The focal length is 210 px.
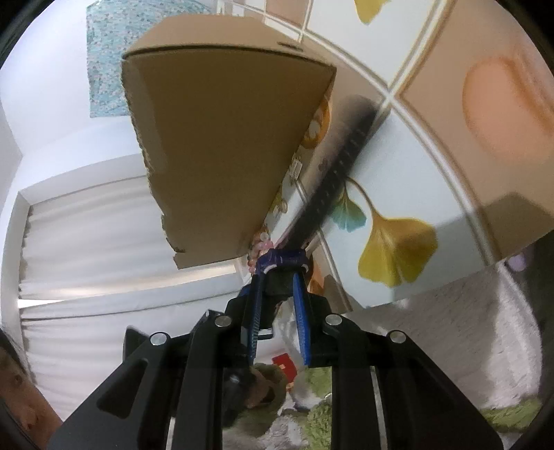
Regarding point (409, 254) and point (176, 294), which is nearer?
point (409, 254)

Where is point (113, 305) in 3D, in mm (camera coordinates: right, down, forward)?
(-1078, 509, 1058)

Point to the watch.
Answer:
[282,257]

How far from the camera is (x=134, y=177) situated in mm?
1524

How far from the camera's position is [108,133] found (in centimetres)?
135.4

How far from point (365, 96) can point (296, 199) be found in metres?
0.097

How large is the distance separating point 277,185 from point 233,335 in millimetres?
137

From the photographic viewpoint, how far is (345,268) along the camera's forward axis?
12.1 cm

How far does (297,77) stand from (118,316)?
1.573m

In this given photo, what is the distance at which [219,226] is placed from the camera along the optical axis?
0.712ft

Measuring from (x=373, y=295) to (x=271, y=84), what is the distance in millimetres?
124

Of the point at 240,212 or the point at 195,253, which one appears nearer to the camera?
the point at 240,212

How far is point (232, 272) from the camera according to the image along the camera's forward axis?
1.429 metres

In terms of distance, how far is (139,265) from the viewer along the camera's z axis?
124.4 cm

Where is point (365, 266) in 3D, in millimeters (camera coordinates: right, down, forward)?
(48, 20, 104)

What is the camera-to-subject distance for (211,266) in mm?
1399

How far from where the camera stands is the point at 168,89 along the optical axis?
0.075m

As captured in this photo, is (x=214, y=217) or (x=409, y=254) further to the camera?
(x=214, y=217)
